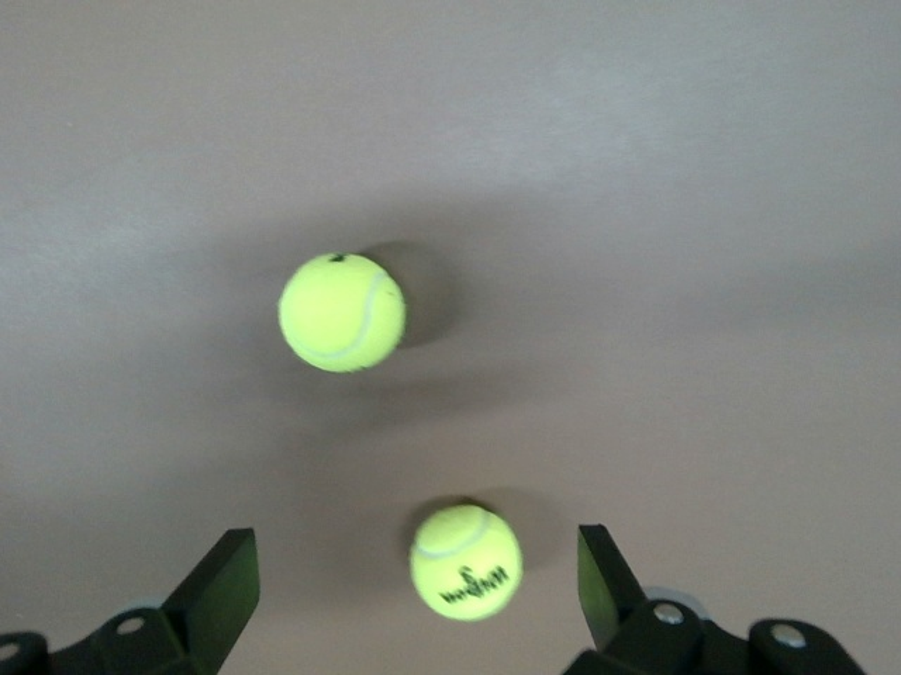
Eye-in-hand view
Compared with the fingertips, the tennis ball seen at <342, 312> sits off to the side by 4.6 cm to the left.
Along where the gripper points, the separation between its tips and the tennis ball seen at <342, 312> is 13.1 cm.
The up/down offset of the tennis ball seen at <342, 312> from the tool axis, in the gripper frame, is 5.9 cm up.
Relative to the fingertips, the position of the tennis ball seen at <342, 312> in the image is higher.
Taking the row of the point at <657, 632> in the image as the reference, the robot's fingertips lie above it.
